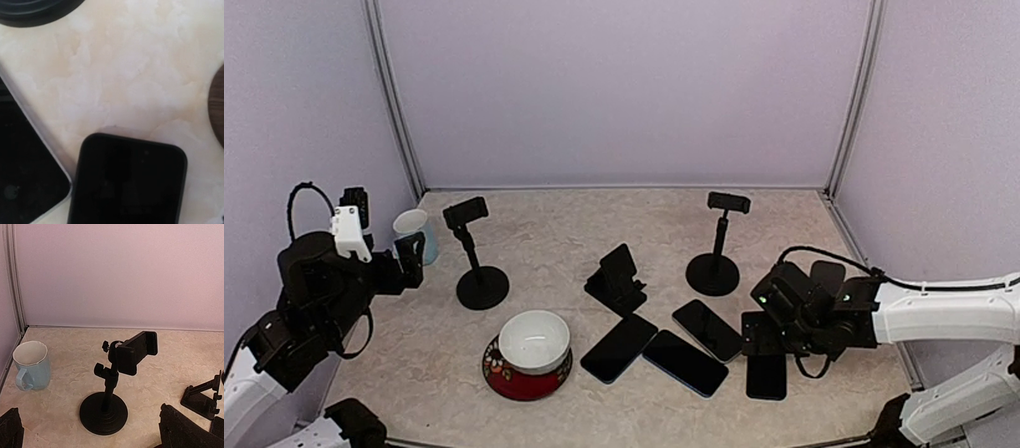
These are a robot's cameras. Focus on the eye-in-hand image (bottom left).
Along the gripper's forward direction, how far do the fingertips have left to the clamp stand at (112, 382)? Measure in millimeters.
149
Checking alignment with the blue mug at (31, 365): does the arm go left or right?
left
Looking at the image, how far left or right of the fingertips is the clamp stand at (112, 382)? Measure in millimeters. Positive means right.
+41
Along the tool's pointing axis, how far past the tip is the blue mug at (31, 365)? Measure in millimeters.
204
